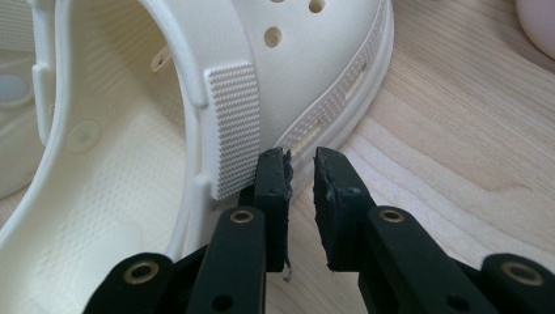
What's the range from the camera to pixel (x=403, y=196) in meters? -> 0.143
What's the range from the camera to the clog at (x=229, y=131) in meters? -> 0.078
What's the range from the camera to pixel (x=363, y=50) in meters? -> 0.129
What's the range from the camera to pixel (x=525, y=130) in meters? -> 0.142
